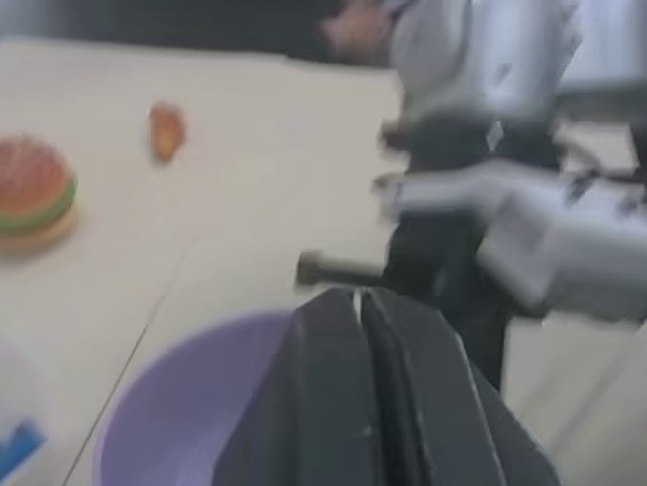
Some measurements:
Along the optical axis, the point at (627, 301) is offset behind the point at (408, 378) by 13.0 cm.
Along the camera's viewing axis, the point at (548, 252) is 19.8 cm out.
The 3D distance between the point at (611, 198) and the point at (591, 283) comes to 2.5 cm.
The point at (548, 252) lies at a distance from the point at (138, 169) of about 54.1 cm.
The camera sees the point at (138, 169) at a depth of 67.8 cm.
Relative to the camera, the point at (544, 109) sits at a depth of 26.4 cm.
Going straight from the point at (544, 109) to the point at (408, 378) covers 21.5 cm.
The camera is separated from the point at (591, 283) by 19.8 cm.
